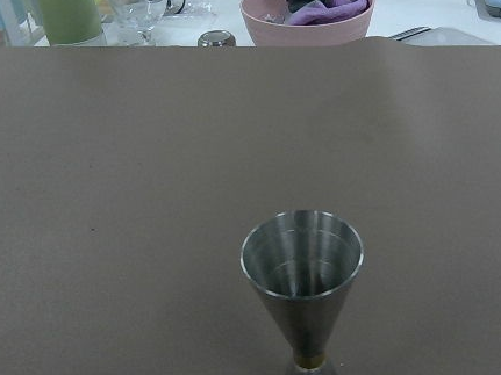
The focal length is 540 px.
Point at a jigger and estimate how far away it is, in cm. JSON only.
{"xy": [302, 257], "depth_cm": 23.3}
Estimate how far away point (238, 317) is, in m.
0.32
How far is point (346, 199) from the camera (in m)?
0.41
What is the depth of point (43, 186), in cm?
43.2
